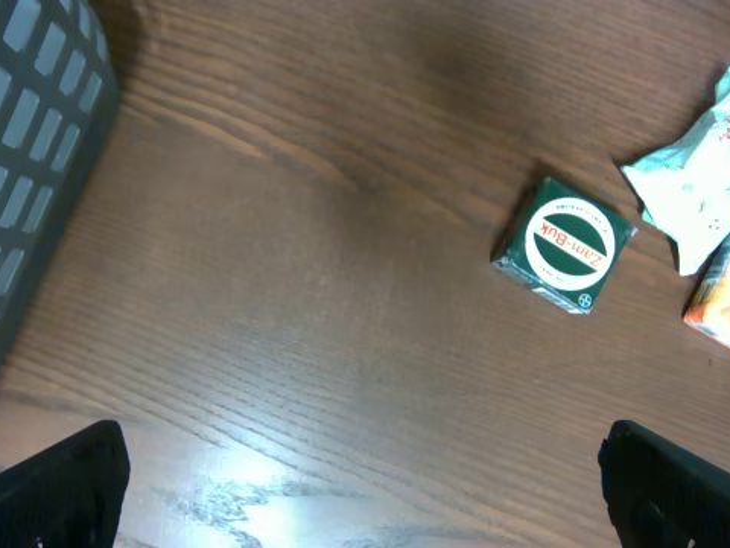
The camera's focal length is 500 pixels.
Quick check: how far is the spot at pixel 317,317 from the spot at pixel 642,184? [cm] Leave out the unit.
22.3
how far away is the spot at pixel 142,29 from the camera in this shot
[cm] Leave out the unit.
32.0
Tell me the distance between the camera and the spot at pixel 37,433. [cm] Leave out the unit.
29.7
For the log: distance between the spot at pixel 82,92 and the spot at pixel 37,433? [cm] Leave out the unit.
20.4
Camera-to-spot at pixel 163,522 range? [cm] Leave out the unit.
29.7
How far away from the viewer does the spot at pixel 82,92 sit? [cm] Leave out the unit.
25.6
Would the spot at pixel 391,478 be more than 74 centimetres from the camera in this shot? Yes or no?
No
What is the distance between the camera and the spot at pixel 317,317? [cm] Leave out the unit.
31.2
